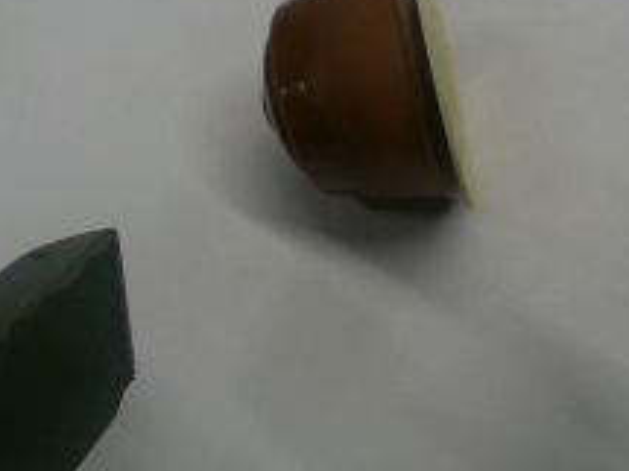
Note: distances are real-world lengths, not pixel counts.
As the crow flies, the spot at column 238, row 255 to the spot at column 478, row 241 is 5.0 centimetres.
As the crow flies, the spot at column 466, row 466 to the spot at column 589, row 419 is 2.5 centimetres.
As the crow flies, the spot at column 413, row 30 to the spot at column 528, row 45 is 6.3 centimetres.
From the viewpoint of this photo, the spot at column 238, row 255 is 13.2 centimetres away.
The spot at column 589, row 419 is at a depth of 11.7 centimetres.
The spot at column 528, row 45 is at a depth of 15.0 centimetres.
